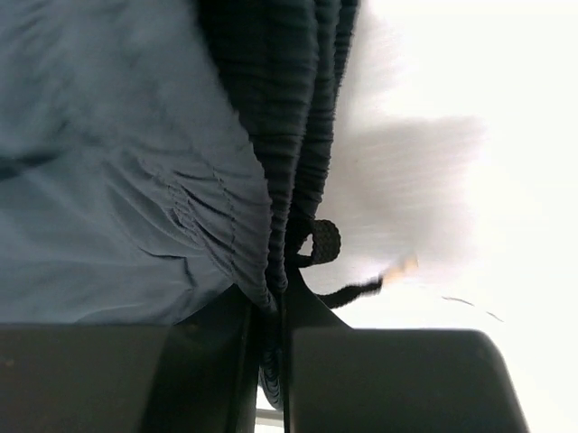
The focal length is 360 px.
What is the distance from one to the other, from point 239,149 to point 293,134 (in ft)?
0.062

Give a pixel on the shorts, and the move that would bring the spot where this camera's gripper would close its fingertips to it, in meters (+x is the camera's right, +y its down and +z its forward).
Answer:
[108,179], offset (-0.084, -0.038, 0.027)

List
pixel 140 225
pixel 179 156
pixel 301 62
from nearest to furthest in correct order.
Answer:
1. pixel 301 62
2. pixel 179 156
3. pixel 140 225

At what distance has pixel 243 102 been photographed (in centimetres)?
11.7

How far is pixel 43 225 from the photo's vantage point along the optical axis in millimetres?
212

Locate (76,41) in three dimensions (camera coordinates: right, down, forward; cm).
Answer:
(-8.6, -7.3, 14.2)

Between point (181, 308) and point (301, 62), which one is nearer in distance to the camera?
point (301, 62)

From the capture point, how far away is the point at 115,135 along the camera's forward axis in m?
0.159

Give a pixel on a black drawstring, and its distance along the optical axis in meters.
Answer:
[325,242], 0.143 meters

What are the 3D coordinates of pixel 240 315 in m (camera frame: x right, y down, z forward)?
(-0.012, 0.022, 0.084)

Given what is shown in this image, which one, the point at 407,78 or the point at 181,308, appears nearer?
the point at 407,78

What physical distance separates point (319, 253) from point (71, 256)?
17.0 cm

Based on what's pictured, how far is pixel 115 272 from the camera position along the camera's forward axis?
0.223 meters

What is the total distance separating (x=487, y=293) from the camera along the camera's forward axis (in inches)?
7.25

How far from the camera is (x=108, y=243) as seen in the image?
0.206 meters

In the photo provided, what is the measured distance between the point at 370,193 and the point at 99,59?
0.127m

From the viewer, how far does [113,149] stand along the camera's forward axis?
16.4cm

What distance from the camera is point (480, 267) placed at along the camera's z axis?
6.87 inches
